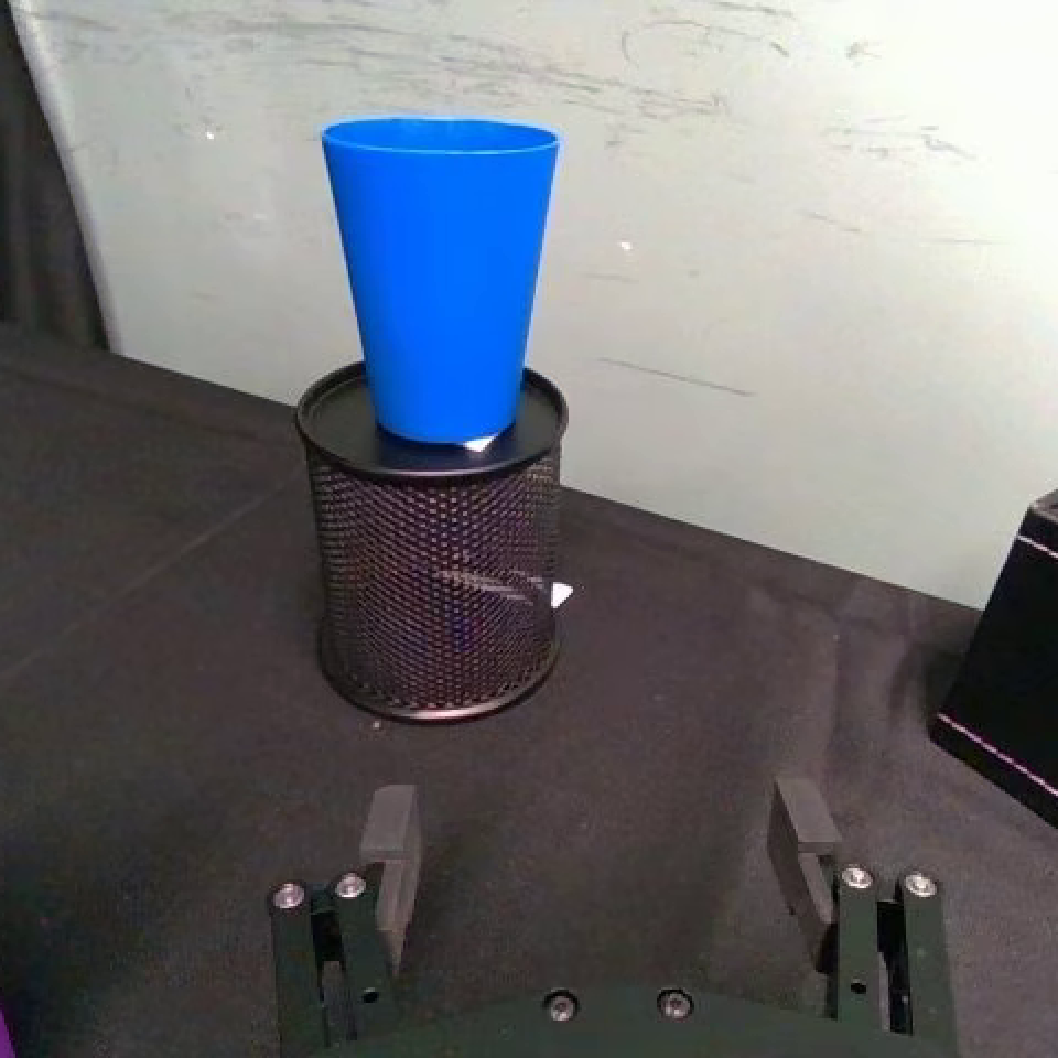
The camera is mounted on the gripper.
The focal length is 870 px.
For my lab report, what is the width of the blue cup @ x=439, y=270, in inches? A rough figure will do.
2 inches
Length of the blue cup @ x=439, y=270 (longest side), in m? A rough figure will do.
0.10 metres
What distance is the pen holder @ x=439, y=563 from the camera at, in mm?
253 millimetres
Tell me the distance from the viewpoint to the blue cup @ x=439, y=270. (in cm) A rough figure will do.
22 centimetres
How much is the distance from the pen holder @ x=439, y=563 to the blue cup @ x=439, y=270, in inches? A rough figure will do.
3 inches
